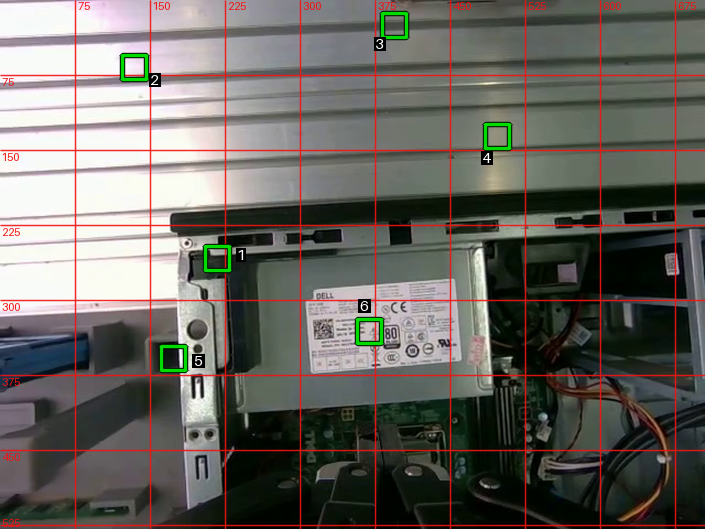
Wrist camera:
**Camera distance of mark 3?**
Maybe 38.8 cm.

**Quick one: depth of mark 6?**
I'd say 22.1 cm.

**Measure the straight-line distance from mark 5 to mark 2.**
Somewhere around 25.8 cm.

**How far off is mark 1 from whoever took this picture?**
About 21.1 cm from the camera.

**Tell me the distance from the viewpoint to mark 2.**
It's about 38.3 cm away.

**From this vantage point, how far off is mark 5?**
35.5 cm from the camera.

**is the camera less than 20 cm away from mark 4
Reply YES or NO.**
NO

